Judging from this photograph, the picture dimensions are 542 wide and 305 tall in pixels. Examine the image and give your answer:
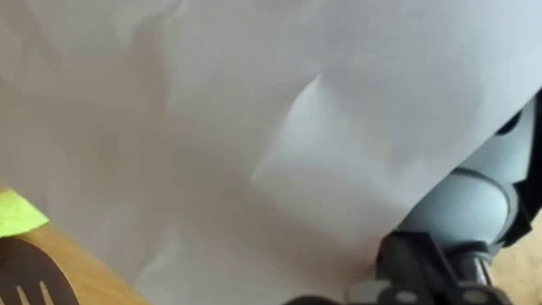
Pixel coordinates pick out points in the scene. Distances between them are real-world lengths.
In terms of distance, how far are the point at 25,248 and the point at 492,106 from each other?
0.245m

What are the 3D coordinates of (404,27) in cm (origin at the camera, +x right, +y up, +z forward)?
(3.1, 2.8, 13.9)

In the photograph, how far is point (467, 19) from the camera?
0.456 feet

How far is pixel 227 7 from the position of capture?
0.136m

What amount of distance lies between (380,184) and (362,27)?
1.53 inches

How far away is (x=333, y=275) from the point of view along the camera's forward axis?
16.4 centimetres

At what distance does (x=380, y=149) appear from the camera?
149mm

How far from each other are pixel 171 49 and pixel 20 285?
0.228m

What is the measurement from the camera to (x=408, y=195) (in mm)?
153

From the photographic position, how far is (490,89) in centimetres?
14.6

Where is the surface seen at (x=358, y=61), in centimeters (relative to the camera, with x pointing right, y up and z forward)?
(2.0, 2.1, 14.2)

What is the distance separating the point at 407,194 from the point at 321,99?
34mm

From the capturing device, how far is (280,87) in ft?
0.464

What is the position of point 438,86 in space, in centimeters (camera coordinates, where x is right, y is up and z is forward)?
(4.0, 1.6, 14.5)

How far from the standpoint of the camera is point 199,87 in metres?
0.141

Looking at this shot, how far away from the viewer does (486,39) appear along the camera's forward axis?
0.464ft
